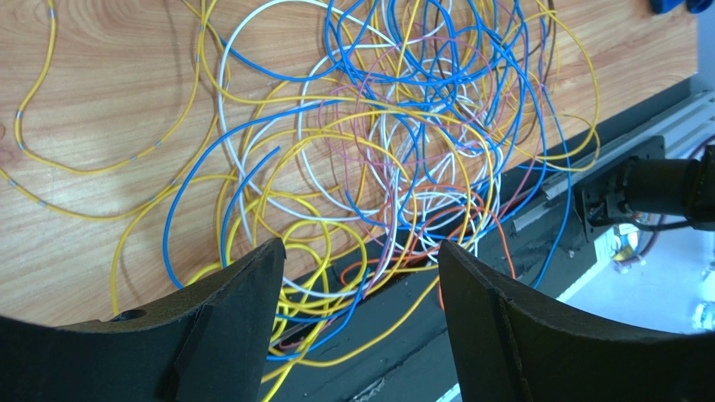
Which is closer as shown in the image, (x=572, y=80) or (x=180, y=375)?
(x=180, y=375)

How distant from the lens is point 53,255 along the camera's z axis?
167 millimetres

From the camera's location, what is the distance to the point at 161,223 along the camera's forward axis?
0.189 metres

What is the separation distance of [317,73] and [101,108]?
0.377 feet

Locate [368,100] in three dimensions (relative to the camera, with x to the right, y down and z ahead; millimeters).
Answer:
(4, -63, 220)

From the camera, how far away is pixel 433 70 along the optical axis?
0.865ft

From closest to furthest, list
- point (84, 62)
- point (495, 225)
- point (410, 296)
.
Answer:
point (84, 62)
point (410, 296)
point (495, 225)

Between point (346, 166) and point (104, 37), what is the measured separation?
0.137 meters

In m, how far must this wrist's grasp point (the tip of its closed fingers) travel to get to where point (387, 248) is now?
0.074

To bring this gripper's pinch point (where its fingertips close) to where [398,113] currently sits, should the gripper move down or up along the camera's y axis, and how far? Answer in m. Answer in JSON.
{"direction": "up", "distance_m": 0.075}

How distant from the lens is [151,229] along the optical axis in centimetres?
18.6

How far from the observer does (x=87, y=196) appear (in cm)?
17.1

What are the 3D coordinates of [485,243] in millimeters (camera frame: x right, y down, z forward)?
(107, 34, 316)

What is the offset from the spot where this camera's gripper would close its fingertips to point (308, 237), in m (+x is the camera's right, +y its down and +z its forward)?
(-0.034, 0.002, 0.081)

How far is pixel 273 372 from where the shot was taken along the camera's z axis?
8.55 inches

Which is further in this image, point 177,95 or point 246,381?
point 177,95

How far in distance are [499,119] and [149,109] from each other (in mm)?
257

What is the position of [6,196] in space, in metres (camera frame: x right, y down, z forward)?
(-0.155, -0.003, 0.156)

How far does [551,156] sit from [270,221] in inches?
11.27

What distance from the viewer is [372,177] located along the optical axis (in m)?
0.250

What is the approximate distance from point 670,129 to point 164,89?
61.6 centimetres

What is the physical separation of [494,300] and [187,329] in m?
0.067

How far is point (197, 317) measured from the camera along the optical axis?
73 mm

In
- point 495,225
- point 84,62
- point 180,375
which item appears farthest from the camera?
point 495,225

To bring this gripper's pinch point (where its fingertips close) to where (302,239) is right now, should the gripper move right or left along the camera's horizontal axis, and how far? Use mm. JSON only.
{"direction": "left", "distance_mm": 37}

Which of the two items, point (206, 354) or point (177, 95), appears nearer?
point (206, 354)

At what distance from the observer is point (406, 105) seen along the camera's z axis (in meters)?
0.235
